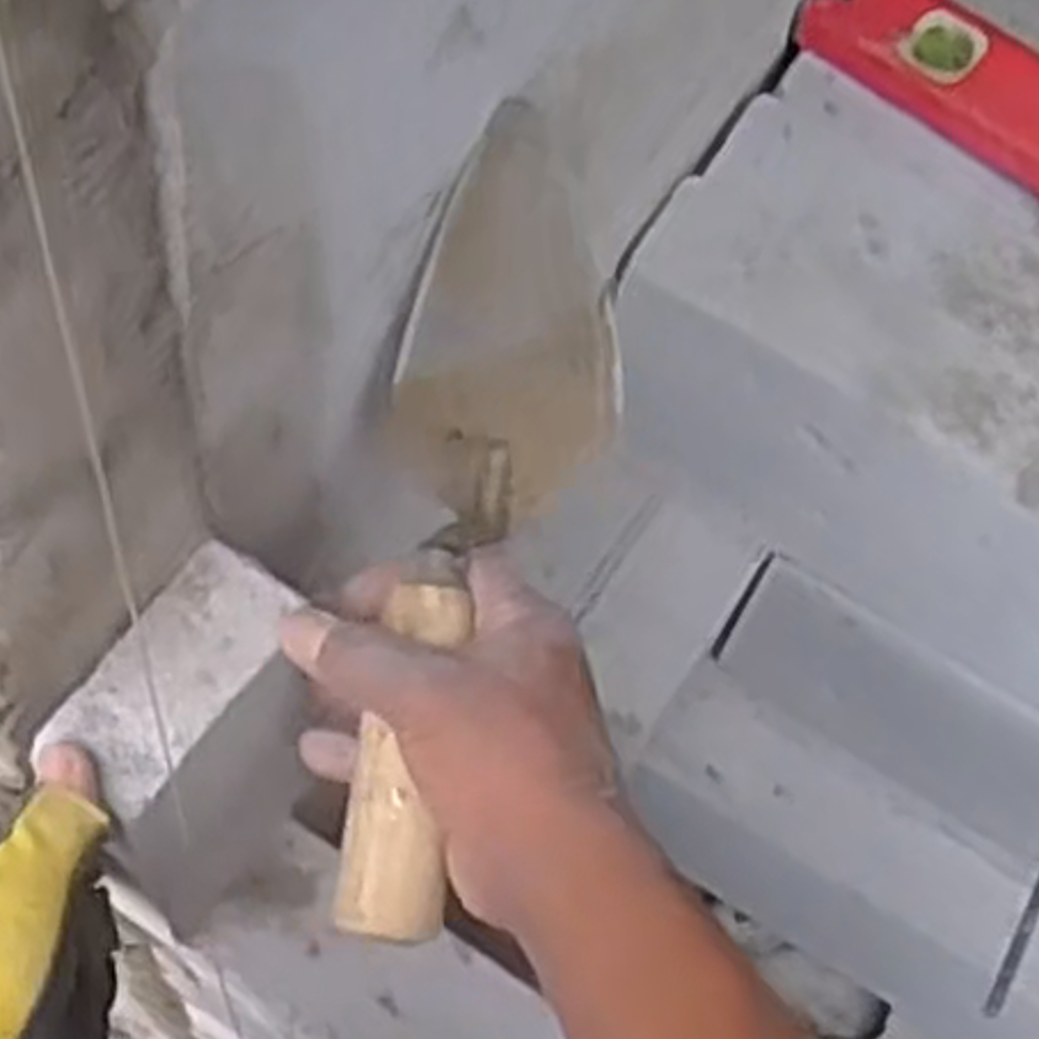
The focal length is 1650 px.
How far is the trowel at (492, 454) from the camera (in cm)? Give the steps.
Opposite edges: (546, 120), (342, 931)
Physical span ≈ 28.6 cm
Apparent span = √((546 − 342)² + (931 − 120)²) = 836 px
Depth = focal length × physical span ÷ apparent span = 1650 × 28.6 ÷ 836 = 56.4 cm
